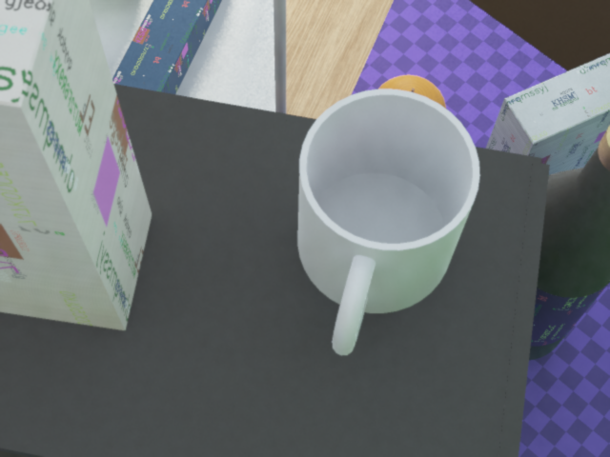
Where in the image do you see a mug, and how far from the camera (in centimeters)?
[384, 196], 54.4 centimeters

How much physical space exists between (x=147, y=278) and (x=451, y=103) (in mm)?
462

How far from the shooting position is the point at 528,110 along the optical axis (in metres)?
0.714

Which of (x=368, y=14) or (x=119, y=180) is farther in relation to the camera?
(x=368, y=14)

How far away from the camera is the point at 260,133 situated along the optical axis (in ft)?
1.843

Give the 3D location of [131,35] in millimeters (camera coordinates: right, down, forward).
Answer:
(-155, -172, 930)

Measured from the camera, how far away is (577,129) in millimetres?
719

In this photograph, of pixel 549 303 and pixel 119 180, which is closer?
pixel 119 180

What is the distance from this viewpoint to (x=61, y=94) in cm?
35.2

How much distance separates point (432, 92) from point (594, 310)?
22.1 cm

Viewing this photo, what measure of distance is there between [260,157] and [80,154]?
0.180m

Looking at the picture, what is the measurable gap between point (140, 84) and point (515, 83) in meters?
0.329

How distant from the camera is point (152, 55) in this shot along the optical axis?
0.878 metres

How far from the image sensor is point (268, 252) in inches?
21.05

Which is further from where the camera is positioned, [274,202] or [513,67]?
[513,67]

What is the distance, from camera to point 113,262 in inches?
18.46

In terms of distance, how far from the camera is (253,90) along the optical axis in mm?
909

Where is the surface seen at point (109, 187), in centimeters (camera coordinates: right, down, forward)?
(-8.3, -1.7, 43.9)
